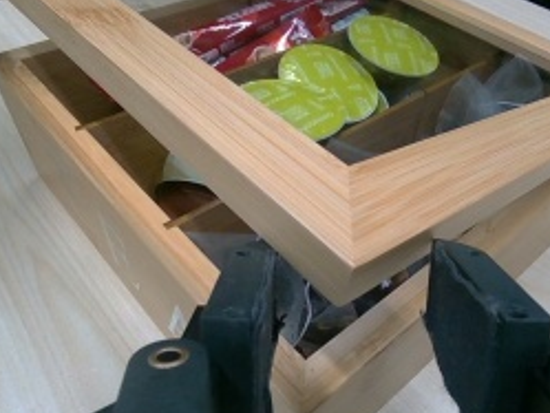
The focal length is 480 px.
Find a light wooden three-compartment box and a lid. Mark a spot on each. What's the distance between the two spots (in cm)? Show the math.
Light wooden three-compartment box: at (489, 184), depth ~ 12.1 cm
Lid: at (387, 40), depth ~ 26.1 cm
Difference across the image ~ 9.6 cm
Depth difference = 26.1 - 12.1 = 14.0 cm
Distance = sqrt(difference across the image**2 + depth difference**2) = sqrt(9.6**2 + 14.0**2) = 17.0 cm
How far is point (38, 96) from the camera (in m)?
0.208
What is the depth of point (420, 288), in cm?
15.2
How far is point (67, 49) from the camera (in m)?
0.173
